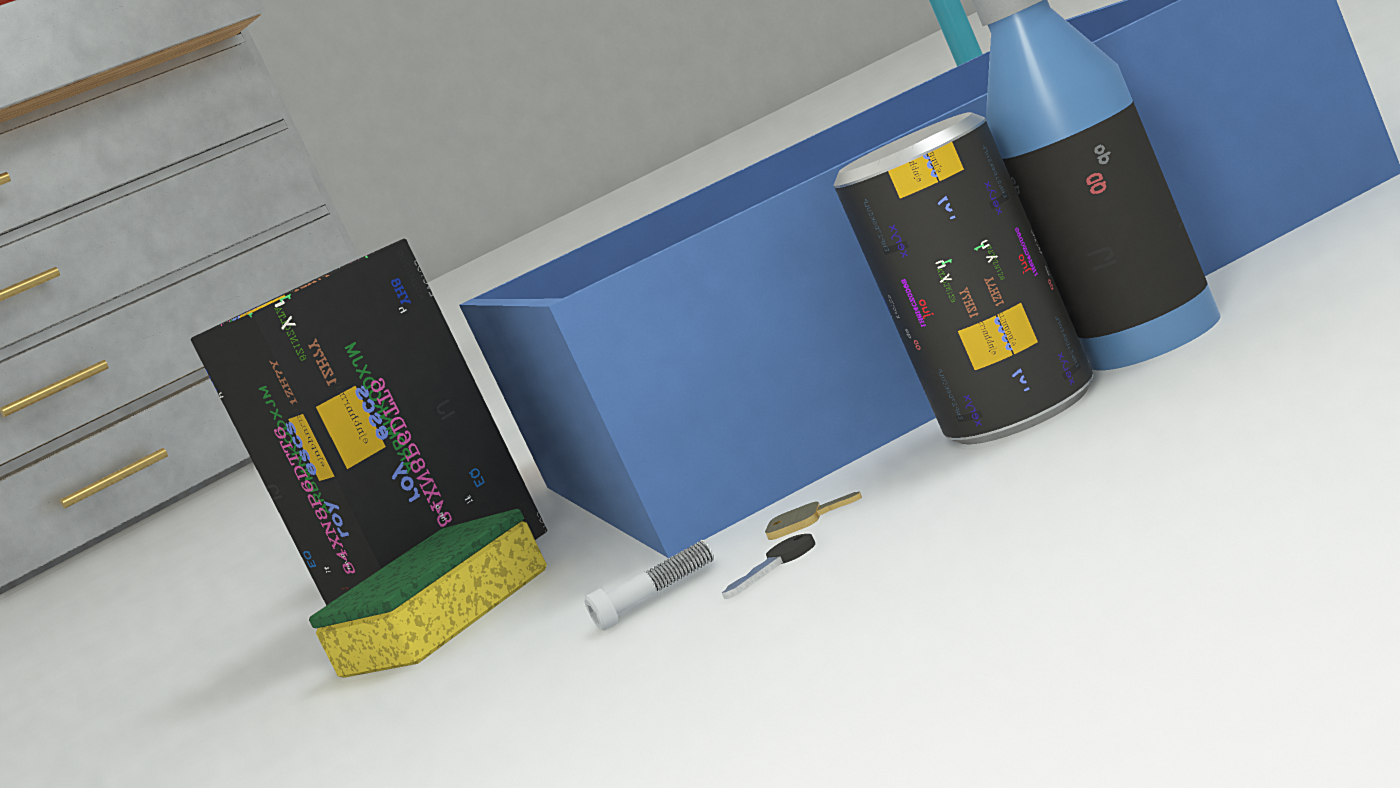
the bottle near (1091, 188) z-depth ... 71.7 centimetres
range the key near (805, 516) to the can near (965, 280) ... 11.4 centimetres
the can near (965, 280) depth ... 69.7 centimetres
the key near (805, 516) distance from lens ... 72.1 centimetres
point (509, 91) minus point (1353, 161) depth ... 403.6 centimetres
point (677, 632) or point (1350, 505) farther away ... Point (677, 632)
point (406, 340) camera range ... 89.7 centimetres
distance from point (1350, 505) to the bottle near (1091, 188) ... 25.4 centimetres
